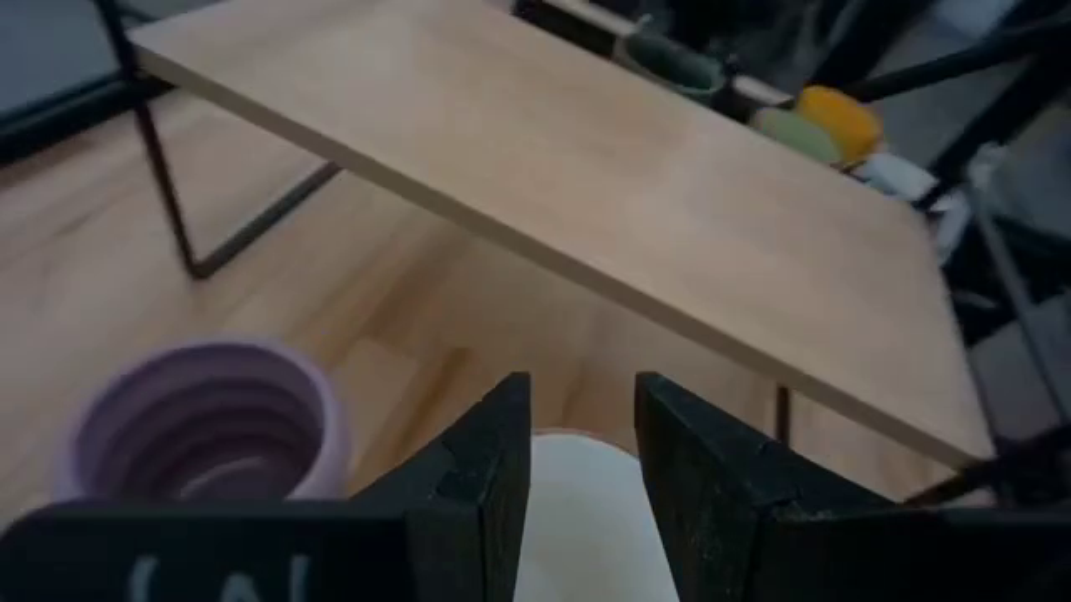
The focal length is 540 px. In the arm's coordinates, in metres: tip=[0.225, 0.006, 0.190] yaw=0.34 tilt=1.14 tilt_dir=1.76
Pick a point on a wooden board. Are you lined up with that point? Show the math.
Wooden board: at (738, 243)
Where the gripper would land if lowered vertically: (516, 506)
Error right in the image ≈ 0.107 m
Error up in the image ≈ 0.144 m
Image right, in the arm's axes = (cos(yaw), sin(yaw)) = (cos(0.34), sin(0.34)) = (0.943, 0.333)
Image up, in the arm's axes = (-sin(yaw), cos(yaw)) = (-0.333, 0.943)
Move = error right * image right + error up * image up = 0.107 * (0.943, 0.333) + 0.144 * (-0.333, 0.943) = (0.053, 0.171) m
Target = tip + move = (0.225, 0.006) + (0.053, 0.171) = (0.278, 0.177) m
Distance to move = sqrt(0.053^2 + 0.171^2) = 0.179 m
Lined up (within 0.02 m)? 0.179 >= 0.02, so no
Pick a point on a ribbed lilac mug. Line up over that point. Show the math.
Ribbed lilac mug: at (213, 425)
Where the gripper would land if lowered vertically: (516, 506)
Error right in the image ≈ -0.107 m
Error up in the image ≈ 0.059 m
Image right, in the arm's axes = (cos(yaw), sin(yaw)) = (cos(0.34), sin(0.34)) = (0.943, 0.333)
Image up, in the arm's axes = (-sin(yaw), cos(yaw)) = (-0.333, 0.943)
Move = error right * image right + error up * image up = -0.107 * (0.943, 0.333) + 0.059 * (-0.333, 0.943) = (-0.121, 0.020) m
Target = tip + move = (0.225, 0.006) + (-0.121, 0.020) = (0.104, 0.026) m
Distance to move = sqrt((-0.121)^2 + 0.020^2) = 0.123 m
Lined up to begin with (within 0.02 m)? 0.123 >= 0.02, so no
